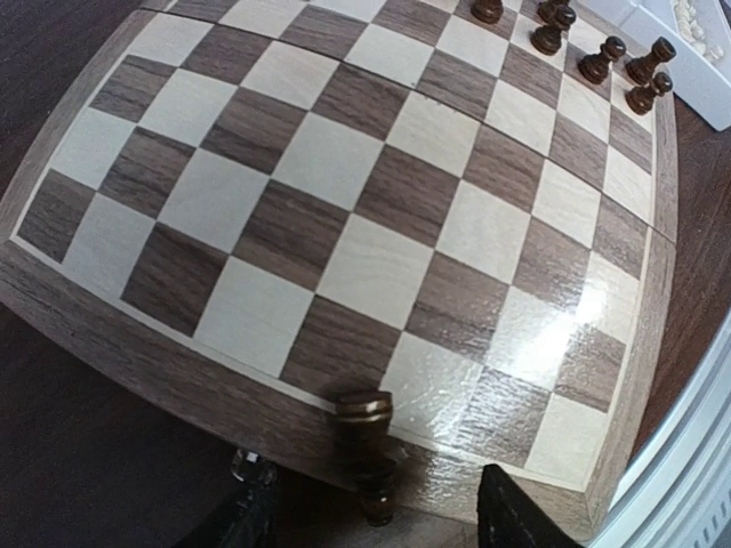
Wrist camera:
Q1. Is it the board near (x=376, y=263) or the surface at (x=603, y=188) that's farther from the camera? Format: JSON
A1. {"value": "surface at (x=603, y=188)"}

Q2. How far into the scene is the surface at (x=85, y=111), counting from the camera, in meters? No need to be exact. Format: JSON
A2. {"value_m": 0.12}

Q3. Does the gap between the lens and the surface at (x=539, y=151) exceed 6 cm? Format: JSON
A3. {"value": true}

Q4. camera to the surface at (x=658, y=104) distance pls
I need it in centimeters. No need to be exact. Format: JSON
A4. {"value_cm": 17}

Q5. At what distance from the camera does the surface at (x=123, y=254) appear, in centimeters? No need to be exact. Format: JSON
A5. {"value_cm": 11}

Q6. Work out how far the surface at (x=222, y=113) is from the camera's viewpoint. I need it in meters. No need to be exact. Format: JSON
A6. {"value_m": 0.13}

